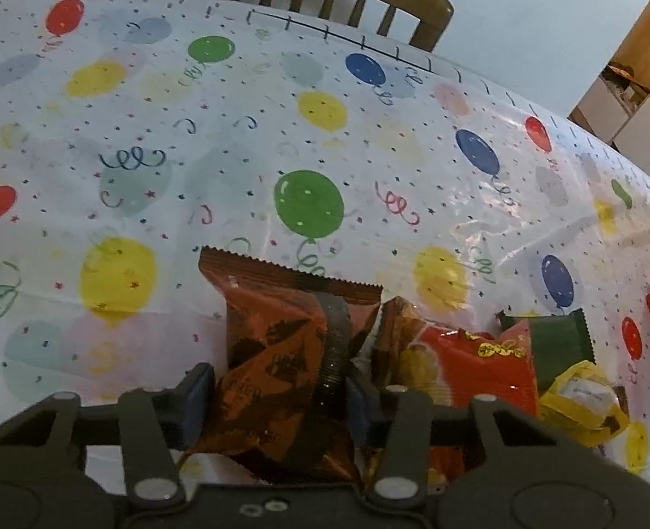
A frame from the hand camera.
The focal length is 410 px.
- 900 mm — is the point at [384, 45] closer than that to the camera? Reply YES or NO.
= YES
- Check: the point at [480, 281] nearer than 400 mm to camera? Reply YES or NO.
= YES
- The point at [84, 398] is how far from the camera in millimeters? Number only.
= 143
